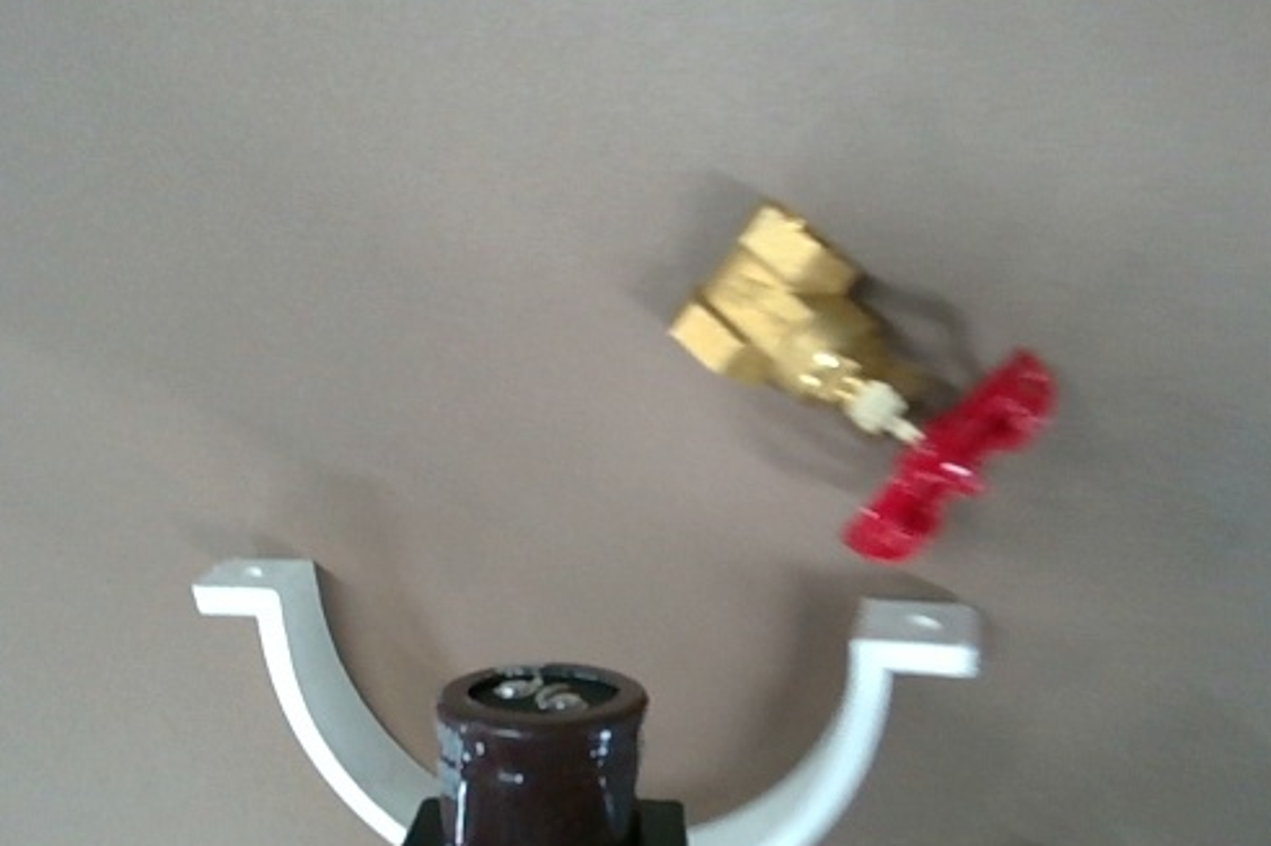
In terms of the image's left and right, which way does the red handle go to reach the brass valve?
left
For the brass valve to end up at the dark brown capacitor, does it shift right or left?
left
For the dark brown capacitor to reach the brass valve, which depth direction relative to the camera is needed: farther or closer?
farther
As seen in the frame, should the brass valve be carried up or down to reach the dark brown capacitor?
down
